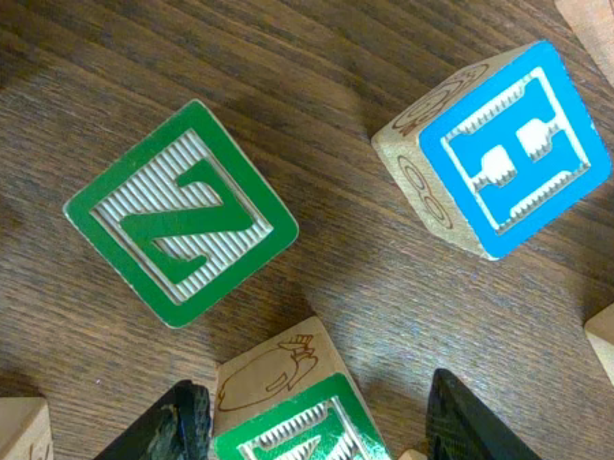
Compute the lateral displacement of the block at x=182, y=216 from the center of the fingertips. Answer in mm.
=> left: 20 mm
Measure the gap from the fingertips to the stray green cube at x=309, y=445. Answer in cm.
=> 1.2 cm
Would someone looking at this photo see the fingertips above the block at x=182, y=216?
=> no
